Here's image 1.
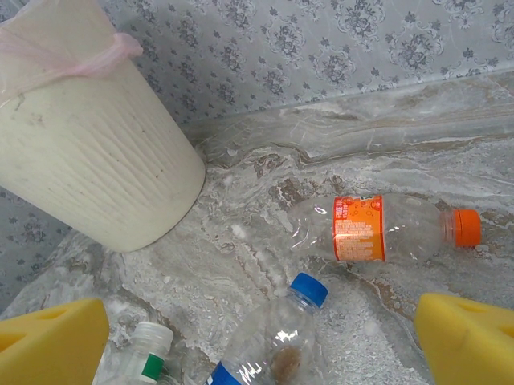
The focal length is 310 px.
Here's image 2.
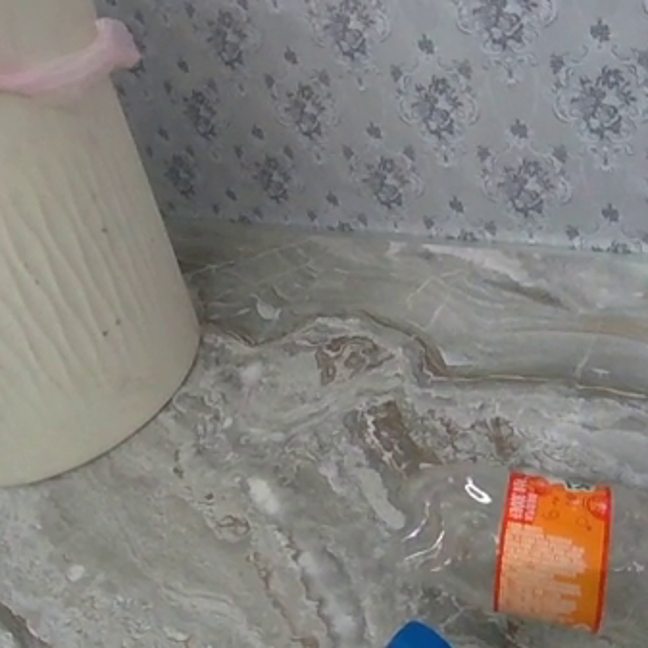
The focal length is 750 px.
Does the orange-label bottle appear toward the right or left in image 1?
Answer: right
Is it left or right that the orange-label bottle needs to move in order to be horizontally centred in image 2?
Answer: left
